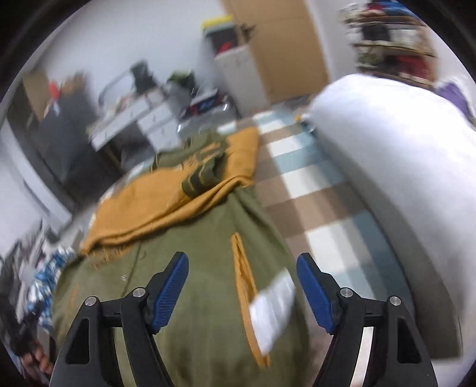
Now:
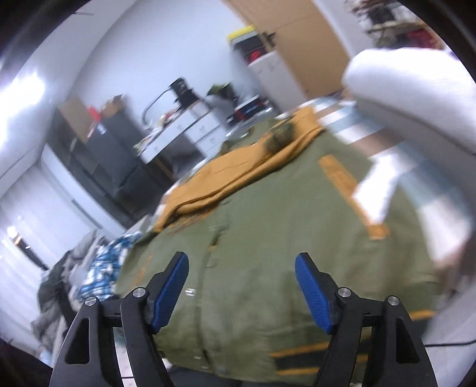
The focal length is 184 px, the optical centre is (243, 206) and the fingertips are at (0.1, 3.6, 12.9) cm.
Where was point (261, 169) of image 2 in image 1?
[171, 218]
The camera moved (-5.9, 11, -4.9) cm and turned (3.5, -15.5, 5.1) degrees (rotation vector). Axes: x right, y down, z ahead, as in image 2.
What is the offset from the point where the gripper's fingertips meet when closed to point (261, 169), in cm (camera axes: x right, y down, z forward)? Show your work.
Same point in image 1: (171, 218)
Lens distortion: small
With the camera's turn undone = (171, 218) rotated by (-3.5, 15.5, -5.1) degrees = (225, 232)
Parallax in y = 232 - 169 = 63 px
Pixels from centre = 232 - 206 = 26 px
Depth = (focal length * move down - pixels from centre * move ahead) / parallax = (184 * 11 - 26 * (-4.9)) / 63 = (2024 - (-127.4)) / 63 = 2151.4 / 63 = 34.1 cm
Right of the camera = (x - centre x) * depth / focal length = (261 - 243) * 34.1 / 184 = 3.3 cm
Down from the camera = (y - centre y) * depth / focal length = (169 - 206) * 34.1 / 184 = -6.9 cm
Offset = (right, down, depth) - fingertips = (3.3, -6.9, 34.1) - (0.1, 3.6, 12.9) = (3.2, -10.5, 21.2) cm
Would closing now pinch that exact spot? no
